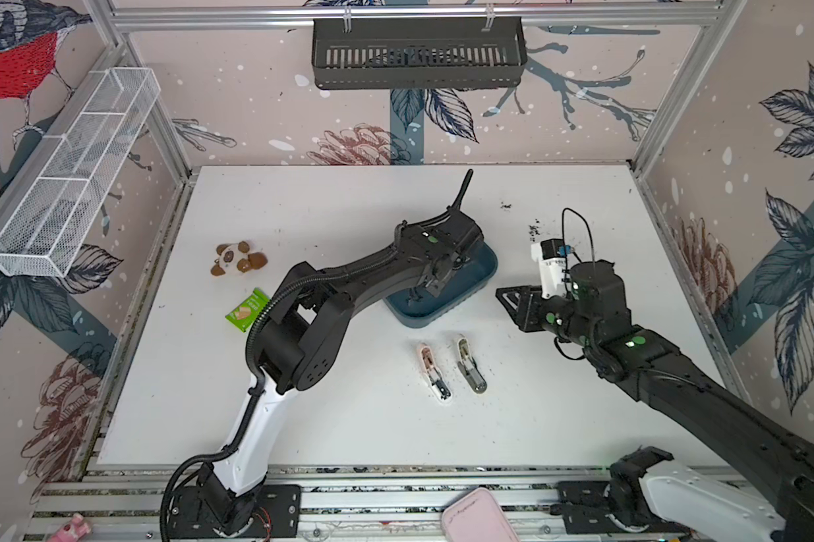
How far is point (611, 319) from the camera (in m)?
0.636
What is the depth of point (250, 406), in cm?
58.7
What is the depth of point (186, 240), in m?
1.110
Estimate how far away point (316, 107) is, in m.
1.146
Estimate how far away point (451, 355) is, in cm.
90.7
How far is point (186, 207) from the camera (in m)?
1.176
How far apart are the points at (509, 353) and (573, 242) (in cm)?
32.4
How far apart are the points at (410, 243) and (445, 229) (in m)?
0.112
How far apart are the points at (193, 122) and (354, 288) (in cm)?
79.7
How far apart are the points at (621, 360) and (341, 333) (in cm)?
35.3
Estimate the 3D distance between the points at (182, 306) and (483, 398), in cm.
62.5
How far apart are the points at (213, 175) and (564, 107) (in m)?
0.894
